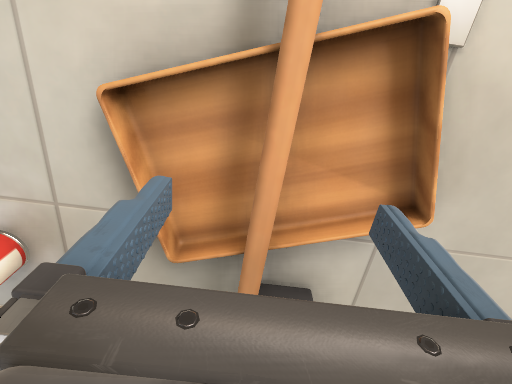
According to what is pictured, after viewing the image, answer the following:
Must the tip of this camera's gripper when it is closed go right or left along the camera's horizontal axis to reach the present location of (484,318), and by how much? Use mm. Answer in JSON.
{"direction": "right", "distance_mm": 59}

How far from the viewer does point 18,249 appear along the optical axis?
26.6 centimetres

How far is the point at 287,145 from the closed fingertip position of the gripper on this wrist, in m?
0.046

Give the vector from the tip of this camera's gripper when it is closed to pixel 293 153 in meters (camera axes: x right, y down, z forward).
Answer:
(0.020, -0.039, 0.068)

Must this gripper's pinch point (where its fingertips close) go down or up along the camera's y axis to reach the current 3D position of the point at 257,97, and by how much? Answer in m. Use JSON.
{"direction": "up", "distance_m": 0.077}

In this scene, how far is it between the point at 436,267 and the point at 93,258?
4.71 inches

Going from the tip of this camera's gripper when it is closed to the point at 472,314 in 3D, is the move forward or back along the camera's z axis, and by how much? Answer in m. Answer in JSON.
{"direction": "back", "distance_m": 0.066}

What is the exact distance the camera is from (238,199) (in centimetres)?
24.0

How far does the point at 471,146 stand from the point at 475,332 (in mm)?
212

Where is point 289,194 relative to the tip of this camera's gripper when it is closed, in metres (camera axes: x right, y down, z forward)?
(0.018, -0.006, 0.084)

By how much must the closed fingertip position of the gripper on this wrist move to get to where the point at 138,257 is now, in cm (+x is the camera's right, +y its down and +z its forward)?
(-5.6, 1.8, -4.3)

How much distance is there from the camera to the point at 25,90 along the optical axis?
209 mm

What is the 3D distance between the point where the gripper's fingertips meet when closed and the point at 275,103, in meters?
0.063

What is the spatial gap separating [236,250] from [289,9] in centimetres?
17.4

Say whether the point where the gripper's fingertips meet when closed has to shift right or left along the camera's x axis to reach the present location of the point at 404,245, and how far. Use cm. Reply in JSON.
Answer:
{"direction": "right", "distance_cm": 5.5}

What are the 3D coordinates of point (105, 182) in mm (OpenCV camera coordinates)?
(-131, -8, 242)

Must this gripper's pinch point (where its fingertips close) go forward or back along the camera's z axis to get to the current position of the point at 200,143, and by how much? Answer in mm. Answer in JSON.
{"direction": "forward", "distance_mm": 67}

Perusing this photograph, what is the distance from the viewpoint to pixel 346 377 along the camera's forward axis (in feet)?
0.163

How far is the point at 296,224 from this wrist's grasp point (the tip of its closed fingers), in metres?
0.102

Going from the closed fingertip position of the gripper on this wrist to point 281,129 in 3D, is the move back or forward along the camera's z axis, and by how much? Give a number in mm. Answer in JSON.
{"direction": "forward", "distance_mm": 19}
